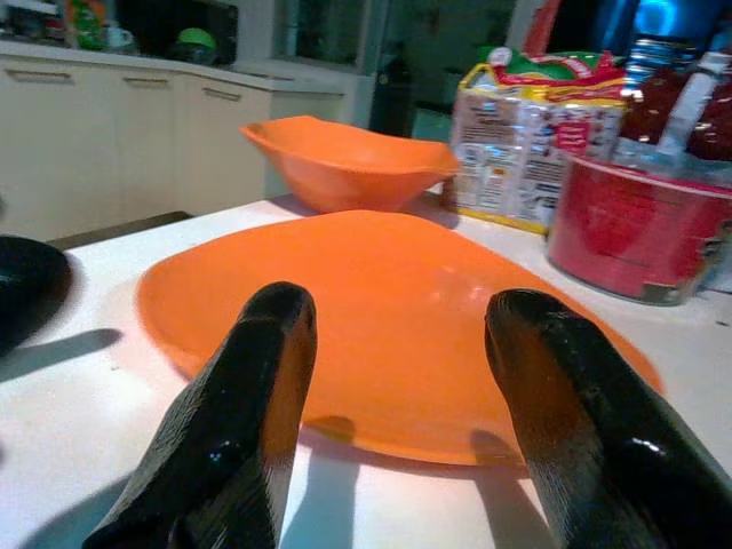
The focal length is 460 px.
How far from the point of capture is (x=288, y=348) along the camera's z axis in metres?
0.077

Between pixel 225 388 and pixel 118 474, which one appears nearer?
pixel 225 388

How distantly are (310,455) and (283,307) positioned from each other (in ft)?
0.283

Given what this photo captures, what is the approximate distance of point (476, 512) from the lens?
0.471 feet

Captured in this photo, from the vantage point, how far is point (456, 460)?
144mm

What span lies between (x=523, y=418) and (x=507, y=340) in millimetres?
15

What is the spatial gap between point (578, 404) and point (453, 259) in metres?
0.253

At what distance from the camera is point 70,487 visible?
0.131 m

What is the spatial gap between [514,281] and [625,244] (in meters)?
0.093

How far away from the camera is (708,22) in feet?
1.477

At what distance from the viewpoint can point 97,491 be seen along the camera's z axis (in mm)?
131

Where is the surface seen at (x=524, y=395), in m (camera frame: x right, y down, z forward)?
(0.030, 0.024, 0.086)

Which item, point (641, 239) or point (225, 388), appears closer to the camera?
point (225, 388)

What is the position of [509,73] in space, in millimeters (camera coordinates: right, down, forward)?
(154, -205, 485)

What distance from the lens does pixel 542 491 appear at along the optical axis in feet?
0.263

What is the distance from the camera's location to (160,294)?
8.01 inches

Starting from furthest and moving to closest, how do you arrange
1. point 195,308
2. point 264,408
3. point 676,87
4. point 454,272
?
point 676,87, point 454,272, point 195,308, point 264,408

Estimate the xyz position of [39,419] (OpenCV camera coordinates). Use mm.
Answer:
(-105, 49, 151)

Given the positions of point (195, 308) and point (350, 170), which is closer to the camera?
point (195, 308)

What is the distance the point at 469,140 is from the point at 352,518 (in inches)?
14.96

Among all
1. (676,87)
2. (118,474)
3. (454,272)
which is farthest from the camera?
(676,87)

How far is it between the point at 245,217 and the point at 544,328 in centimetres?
31.3

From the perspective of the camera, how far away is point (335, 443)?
160mm
